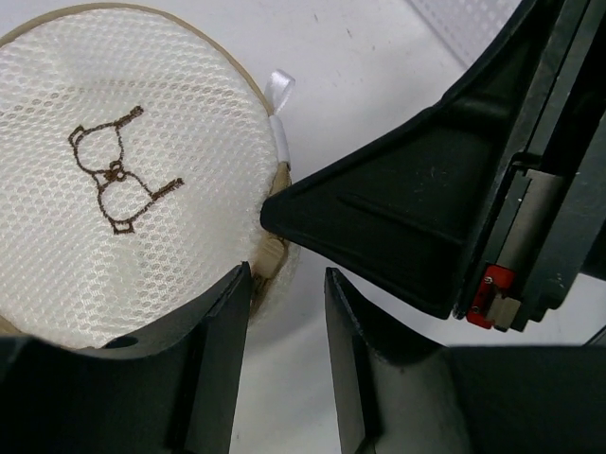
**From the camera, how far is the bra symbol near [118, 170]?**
approximately 162 mm

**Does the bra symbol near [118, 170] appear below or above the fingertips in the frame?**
above

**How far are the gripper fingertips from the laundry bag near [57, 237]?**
approximately 101 mm

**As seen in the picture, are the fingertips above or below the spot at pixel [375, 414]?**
above

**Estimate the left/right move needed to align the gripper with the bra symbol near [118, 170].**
left 75 mm

